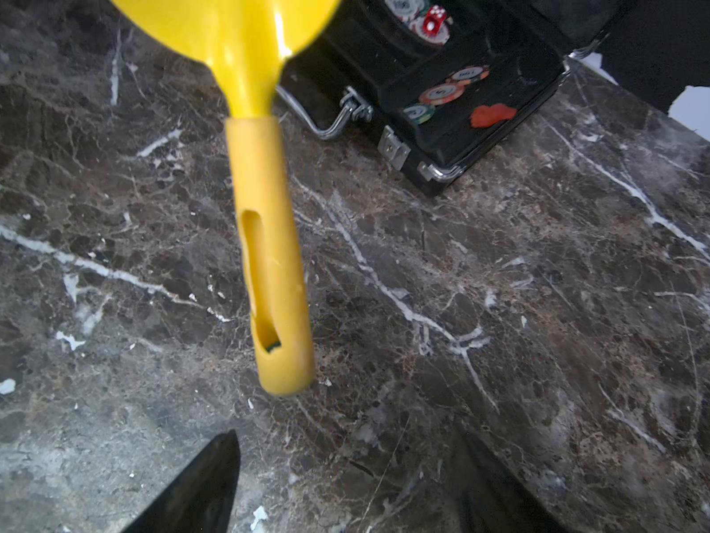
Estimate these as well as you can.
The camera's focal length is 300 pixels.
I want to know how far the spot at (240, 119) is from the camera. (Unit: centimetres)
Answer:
8.9 centimetres
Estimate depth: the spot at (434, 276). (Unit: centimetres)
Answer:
24.6 centimetres
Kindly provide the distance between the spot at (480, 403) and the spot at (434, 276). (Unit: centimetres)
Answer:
9.3 centimetres
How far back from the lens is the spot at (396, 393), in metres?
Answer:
0.210 metres
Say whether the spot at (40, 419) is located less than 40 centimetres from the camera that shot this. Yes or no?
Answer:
Yes
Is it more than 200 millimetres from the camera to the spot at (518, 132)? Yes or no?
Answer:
Yes
